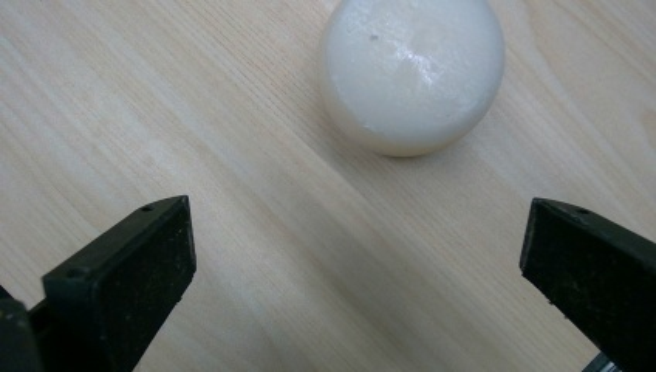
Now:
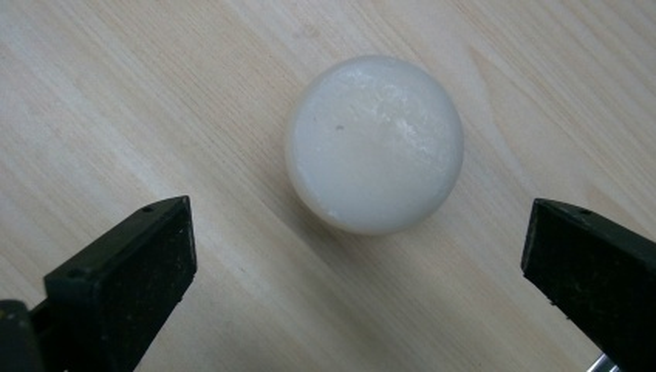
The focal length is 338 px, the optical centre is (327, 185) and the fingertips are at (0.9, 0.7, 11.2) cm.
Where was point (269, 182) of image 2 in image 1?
[303, 114]
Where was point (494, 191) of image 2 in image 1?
[537, 119]
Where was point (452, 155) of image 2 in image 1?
[491, 67]
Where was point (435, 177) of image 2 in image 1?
[474, 86]
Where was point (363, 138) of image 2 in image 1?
[398, 49]
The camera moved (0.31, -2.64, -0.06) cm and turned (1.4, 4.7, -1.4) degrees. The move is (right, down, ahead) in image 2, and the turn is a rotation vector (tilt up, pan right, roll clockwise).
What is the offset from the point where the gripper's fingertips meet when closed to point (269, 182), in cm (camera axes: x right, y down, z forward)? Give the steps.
In image 1: (303, 114)
Lens distortion: small
With the camera's turn undone = (303, 114) rotated by (-1.4, -4.7, 1.4) degrees = (277, 121)
Shift in y = 121 - 182 = -61 px
Pixels from centre = 121 - 185 = -64 px
Depth = (focal length * move down - pixels from centre * move ahead) / shift = (338 * (-2.64) - (-64) * (-0.06)) / (-61) = (-892.32 - 3.84) / (-61) = -896.16 / (-61) = 14.7 cm
Right of the camera = (x - centre x) * depth / focal length = (269 - 327) * 14.7 / 338 = -2.5 cm
Down from the camera = (y - centre y) * depth / focal length = (182 - 185) * 14.7 / 338 = -0.1 cm
Offset = (right, down, depth) - fingertips = (-2.5, -0.1, 14.7) - (0.9, 0.7, 11.2) = (-3.4, -0.8, 3.5) cm
Between the fingers? no
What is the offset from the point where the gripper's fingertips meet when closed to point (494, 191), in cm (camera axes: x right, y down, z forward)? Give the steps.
In image 1: (537, 119)
Lens distortion: small
With the camera's turn undone = (537, 119) rotated by (-1.4, -4.7, 1.4) degrees = (501, 135)
Shift in y = 135 - 191 = -56 px
Pixels from centre = 135 - 185 = -50 px
Depth = (focal length * move down - pixels from centre * move ahead) / shift = (338 * (-2.64) - (-50) * (-0.06)) / (-56) = (-892.32 - 3) / (-56) = -895.32 / (-56) = 16.0 cm
Right of the camera = (x - centre x) * depth / focal length = (494 - 327) * 16.0 / 338 = 7.9 cm
Down from the camera = (y - centre y) * depth / focal length = (191 - 185) * 16.0 / 338 = 0.3 cm
Offset = (right, down, depth) - fingertips = (7.9, 0.3, 16.0) - (0.9, 0.7, 11.2) = (7.0, -0.4, 4.8) cm
Between the fingers? no
